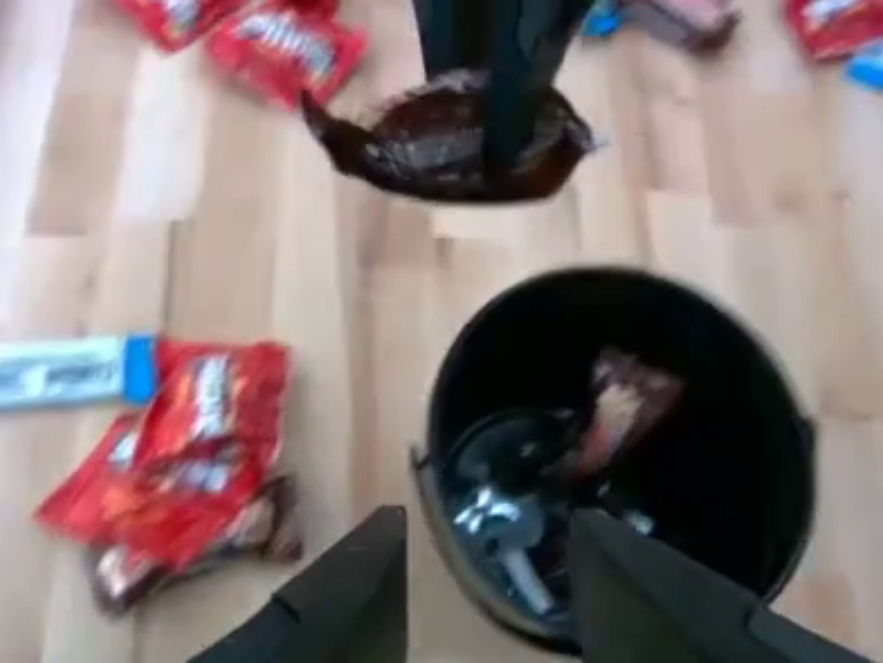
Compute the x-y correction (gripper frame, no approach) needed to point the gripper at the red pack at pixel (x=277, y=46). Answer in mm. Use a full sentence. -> In the gripper's frame, pointing the fingers straight at the red pack at pixel (x=277, y=46) calls for a shift of 100 mm to the left and 113 mm up.
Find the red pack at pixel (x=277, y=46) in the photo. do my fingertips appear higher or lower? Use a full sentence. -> In the photo, the fingertips appear lower than the red pack at pixel (x=277, y=46).
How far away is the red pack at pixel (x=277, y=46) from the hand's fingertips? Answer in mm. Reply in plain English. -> Distance from the fingertips to the red pack at pixel (x=277, y=46): 410 mm.
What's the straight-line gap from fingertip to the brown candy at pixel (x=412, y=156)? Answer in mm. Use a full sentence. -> The Euclidean distance from the gripper fingertips to the brown candy at pixel (x=412, y=156) is 109 mm.
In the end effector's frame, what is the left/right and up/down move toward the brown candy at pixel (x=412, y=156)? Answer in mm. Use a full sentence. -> Aligning the claw with the brown candy at pixel (x=412, y=156) in the tool frame takes 14 mm to the left and 53 mm up.
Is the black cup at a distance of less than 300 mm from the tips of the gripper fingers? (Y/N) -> Y
